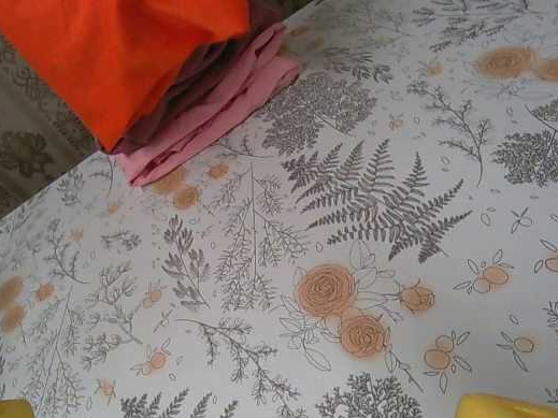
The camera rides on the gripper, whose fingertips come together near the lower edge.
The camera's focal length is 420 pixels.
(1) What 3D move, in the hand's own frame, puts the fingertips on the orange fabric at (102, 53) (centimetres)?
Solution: 9.9 left, 7.8 up and 26.8 forward
